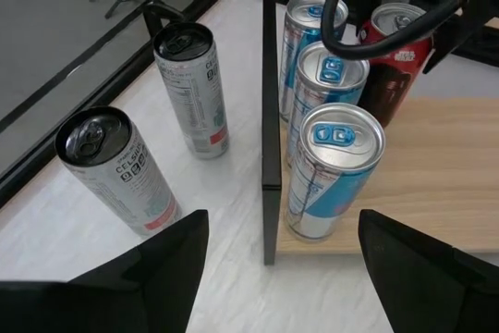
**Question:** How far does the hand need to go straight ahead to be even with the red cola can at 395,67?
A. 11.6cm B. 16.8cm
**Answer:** B.

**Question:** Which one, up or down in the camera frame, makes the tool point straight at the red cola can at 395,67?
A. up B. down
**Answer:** A.

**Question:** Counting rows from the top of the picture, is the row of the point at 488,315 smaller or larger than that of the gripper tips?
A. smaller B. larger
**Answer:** B.

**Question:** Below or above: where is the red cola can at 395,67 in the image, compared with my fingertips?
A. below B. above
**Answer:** B.

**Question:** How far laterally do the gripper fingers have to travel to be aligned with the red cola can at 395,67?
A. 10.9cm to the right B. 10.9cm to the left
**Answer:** A.

